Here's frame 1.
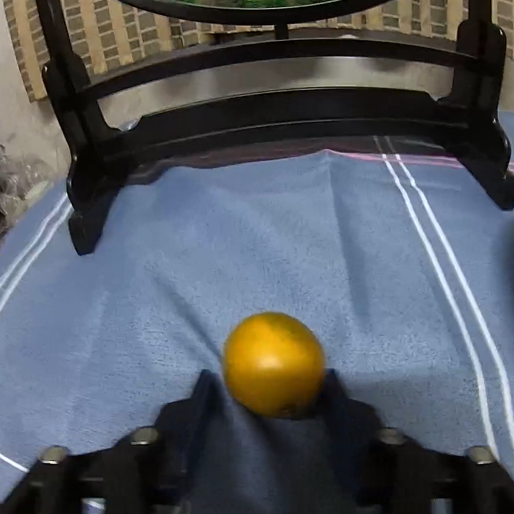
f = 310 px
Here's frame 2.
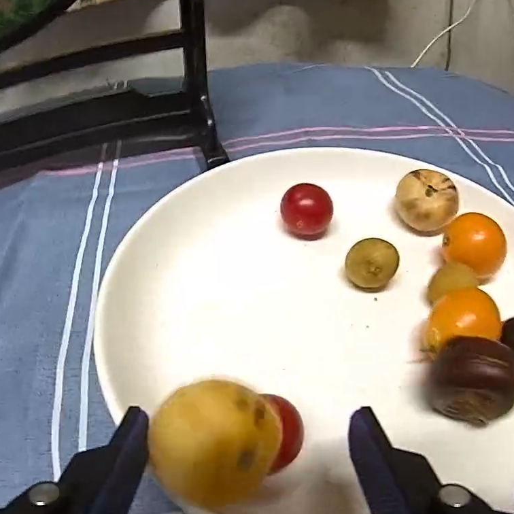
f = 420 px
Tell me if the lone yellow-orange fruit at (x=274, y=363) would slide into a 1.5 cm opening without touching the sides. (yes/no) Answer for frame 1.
no

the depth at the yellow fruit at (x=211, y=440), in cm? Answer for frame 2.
10.3 cm

